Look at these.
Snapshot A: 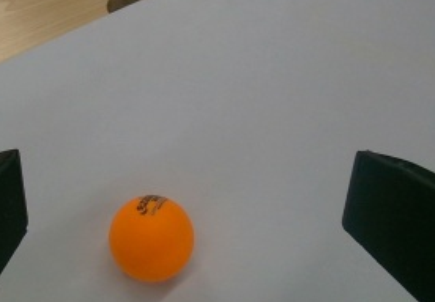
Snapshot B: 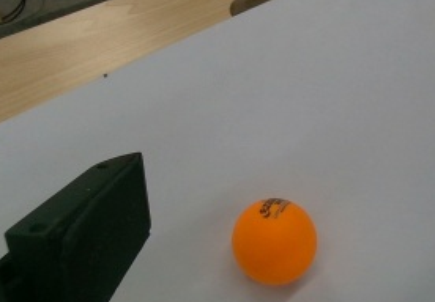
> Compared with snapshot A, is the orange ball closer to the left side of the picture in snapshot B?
no
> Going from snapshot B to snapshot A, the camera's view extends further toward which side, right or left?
right
